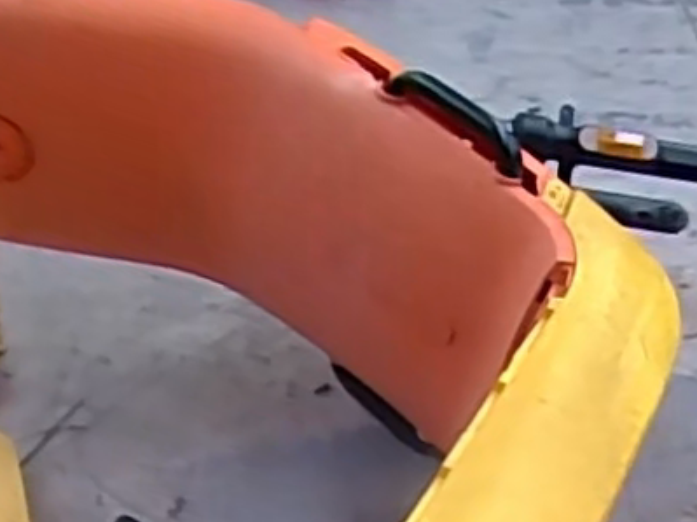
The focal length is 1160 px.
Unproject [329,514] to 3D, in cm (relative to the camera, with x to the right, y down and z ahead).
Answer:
(-1.7, 22.2, 101.4)

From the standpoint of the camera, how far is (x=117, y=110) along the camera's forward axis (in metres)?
0.974

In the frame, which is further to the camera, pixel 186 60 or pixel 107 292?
pixel 107 292

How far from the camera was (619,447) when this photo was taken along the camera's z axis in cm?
71.1

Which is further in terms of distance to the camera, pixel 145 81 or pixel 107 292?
pixel 107 292

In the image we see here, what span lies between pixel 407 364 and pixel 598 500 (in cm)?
33.4

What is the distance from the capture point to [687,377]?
1.110 m

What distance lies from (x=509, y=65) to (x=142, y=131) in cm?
85.5

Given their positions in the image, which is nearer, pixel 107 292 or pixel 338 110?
pixel 338 110

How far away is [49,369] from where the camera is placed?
3.885 ft

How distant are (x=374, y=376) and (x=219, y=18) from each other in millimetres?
343

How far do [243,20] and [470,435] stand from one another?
428 millimetres

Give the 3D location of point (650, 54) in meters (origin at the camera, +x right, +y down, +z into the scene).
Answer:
(0.442, -0.302, 1.691)

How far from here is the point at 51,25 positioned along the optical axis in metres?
0.955

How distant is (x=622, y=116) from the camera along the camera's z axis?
157.4 centimetres

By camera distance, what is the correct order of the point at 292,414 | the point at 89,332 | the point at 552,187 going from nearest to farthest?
the point at 552,187
the point at 292,414
the point at 89,332

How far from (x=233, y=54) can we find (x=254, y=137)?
0.069 metres

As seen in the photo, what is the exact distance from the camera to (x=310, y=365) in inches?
44.86

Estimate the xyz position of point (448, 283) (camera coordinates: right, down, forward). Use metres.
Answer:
(0.079, 0.018, 0.917)

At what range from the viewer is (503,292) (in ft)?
2.895

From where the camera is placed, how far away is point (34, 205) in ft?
3.482

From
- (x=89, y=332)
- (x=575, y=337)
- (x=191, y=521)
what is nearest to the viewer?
(x=575, y=337)

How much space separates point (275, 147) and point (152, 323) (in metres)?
0.388
